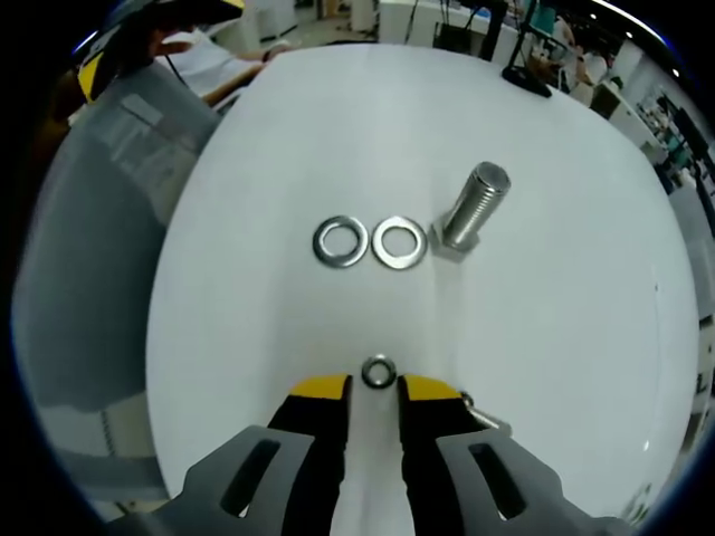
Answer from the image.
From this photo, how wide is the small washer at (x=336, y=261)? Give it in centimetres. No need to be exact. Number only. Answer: 3
